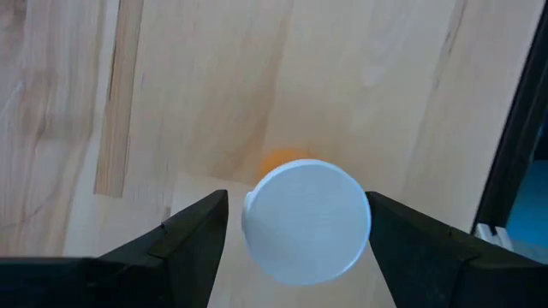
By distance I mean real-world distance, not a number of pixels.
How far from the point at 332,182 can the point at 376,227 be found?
0.070ft

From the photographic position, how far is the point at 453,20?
0.529ft

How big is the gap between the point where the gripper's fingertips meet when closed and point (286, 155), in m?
0.061

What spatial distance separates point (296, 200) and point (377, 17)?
0.123m

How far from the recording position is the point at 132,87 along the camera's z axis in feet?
0.506

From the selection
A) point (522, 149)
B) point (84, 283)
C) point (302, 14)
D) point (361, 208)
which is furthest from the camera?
point (522, 149)

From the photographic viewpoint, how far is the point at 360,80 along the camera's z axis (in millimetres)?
163

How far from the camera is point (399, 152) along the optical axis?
17.3 cm

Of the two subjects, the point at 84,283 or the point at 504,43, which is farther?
the point at 504,43

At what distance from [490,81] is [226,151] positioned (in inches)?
6.59

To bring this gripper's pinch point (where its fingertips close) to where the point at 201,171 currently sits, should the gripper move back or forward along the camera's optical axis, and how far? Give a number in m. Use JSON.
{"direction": "forward", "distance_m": 0.056}

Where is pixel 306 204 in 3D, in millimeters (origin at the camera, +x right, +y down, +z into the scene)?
(11, 17, 100)

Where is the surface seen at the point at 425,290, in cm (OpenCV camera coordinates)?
(3.8, 3.4, 7.0)

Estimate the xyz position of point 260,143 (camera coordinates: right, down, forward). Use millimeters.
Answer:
(-10, -8, 165)

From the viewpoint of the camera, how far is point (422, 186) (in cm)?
17.8

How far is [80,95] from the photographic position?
15.3 centimetres

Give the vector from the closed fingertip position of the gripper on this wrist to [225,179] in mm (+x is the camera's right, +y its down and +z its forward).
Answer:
(-40, -5, 58)

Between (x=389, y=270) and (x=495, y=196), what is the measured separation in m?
0.143

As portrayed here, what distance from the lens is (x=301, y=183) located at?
0.323ft

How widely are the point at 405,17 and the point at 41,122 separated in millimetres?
215

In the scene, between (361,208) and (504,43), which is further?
(504,43)

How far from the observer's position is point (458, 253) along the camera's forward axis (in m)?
0.061

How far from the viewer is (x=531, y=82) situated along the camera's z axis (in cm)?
17.0

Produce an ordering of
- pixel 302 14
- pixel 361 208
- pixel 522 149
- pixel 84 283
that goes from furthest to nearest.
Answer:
1. pixel 522 149
2. pixel 302 14
3. pixel 361 208
4. pixel 84 283

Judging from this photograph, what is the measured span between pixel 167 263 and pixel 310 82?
0.130 metres

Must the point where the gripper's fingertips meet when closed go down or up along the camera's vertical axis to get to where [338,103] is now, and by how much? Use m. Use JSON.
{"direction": "up", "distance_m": 0.050}

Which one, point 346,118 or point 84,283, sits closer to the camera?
point 84,283
